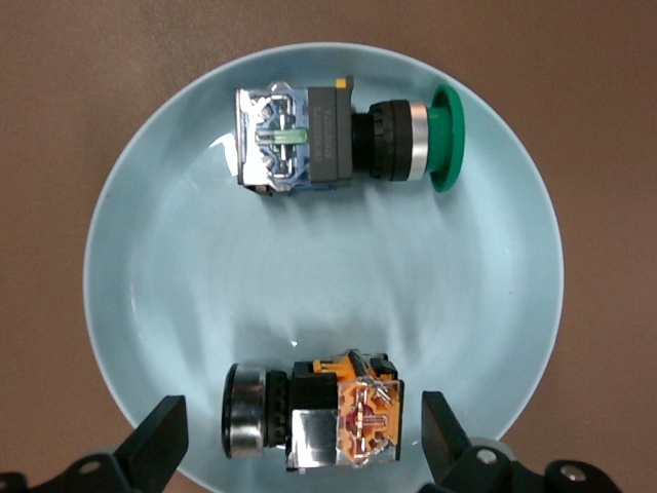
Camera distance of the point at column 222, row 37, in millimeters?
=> 160 millimeters, roughly.
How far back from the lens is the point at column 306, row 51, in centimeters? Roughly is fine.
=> Depth: 14 centimeters.
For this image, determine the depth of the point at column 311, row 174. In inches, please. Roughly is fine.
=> It's about 5 inches away.
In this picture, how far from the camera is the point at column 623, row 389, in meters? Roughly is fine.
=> About 0.18 meters from the camera.
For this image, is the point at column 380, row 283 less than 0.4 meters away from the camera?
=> Yes
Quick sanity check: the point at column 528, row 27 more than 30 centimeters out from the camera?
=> No
